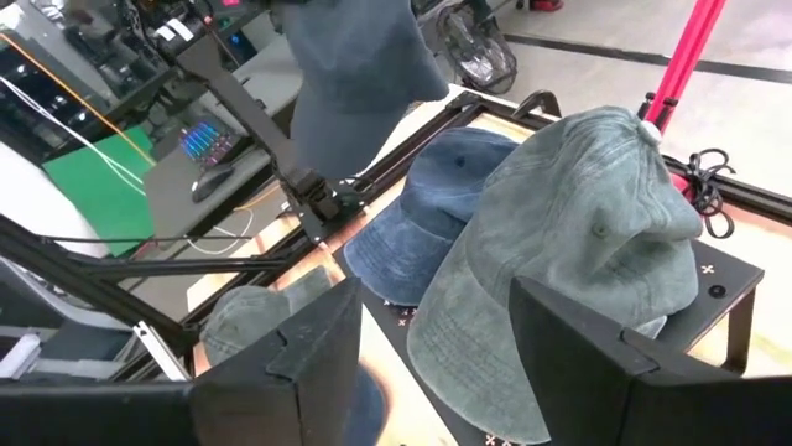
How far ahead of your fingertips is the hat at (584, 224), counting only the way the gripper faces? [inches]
4.6 inches

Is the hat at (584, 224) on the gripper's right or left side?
Right

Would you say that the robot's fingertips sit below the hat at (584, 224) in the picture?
Yes

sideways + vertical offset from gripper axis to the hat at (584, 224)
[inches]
3.6 inches to the right / 1.0 inches down

